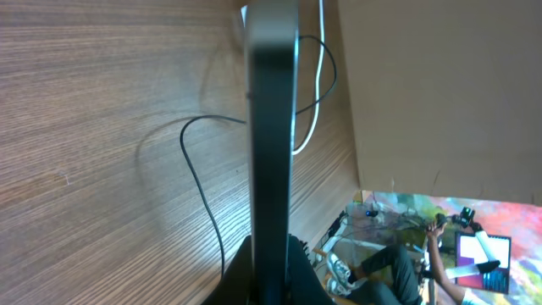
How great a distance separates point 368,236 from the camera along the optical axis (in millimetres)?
2455

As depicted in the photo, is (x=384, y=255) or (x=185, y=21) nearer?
(x=185, y=21)

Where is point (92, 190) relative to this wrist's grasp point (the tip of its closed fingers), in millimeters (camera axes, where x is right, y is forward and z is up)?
(-205, 218, -9)

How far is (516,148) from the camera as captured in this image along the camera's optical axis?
657mm

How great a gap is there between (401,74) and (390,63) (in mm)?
44

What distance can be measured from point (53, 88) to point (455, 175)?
2.910 feet

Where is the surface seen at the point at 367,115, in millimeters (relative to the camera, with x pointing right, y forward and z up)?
(295, 847, 117)

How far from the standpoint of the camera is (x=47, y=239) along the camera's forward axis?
282 mm

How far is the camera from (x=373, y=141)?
86.6cm

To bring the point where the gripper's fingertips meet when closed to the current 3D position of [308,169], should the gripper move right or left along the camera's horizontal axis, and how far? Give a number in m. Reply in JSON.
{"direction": "right", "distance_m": 0.093}

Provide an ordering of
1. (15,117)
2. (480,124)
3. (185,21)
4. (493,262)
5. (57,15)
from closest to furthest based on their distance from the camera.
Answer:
(15,117) < (57,15) < (185,21) < (480,124) < (493,262)

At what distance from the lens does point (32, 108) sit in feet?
0.888

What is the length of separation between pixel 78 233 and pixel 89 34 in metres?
0.224

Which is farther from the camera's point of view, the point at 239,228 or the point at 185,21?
the point at 239,228

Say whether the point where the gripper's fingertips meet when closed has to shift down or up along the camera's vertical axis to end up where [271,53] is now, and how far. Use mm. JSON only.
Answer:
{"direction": "up", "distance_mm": 50}

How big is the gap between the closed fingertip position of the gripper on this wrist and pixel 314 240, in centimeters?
65.9

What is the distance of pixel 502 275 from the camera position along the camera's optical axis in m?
2.063

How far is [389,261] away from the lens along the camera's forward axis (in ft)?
5.595

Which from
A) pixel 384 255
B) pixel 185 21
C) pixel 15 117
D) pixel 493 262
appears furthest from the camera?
pixel 493 262

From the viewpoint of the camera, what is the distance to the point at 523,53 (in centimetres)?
59.1

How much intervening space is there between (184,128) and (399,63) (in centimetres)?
61.7

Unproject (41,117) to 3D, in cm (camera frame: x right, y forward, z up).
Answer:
(-23.4, 27.6, 3.7)

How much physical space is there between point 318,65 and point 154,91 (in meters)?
0.454

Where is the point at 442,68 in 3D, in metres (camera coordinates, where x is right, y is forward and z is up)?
(0.431, 0.686, 0.215)

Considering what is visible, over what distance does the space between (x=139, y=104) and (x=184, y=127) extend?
0.234ft

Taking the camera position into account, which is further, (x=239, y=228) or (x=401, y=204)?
(x=401, y=204)

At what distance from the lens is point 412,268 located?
1.698m
